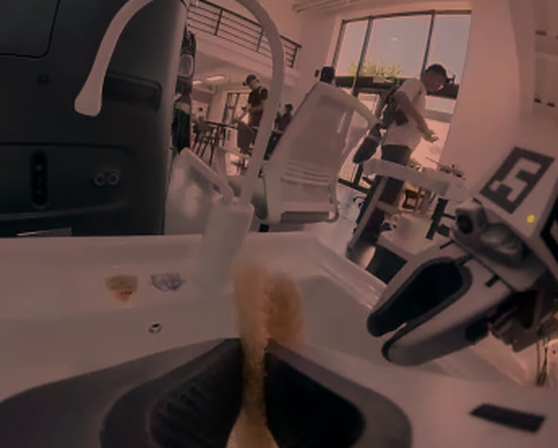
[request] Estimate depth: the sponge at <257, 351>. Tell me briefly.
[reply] Approximately 97mm.
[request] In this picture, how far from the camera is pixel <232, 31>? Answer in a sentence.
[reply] I'd say 5015mm.
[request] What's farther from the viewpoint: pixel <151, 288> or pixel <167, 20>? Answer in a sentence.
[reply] Pixel <167, 20> is the farther one.
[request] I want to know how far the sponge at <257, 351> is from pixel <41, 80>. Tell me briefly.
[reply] About 449mm, straight-line.
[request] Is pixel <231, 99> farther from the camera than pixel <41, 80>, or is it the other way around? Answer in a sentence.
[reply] That would be pixel <231, 99>.
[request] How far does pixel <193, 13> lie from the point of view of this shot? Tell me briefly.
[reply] Close to 4320mm.
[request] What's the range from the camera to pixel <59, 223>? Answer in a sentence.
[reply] Pixel <59, 223> sits about 330mm away.
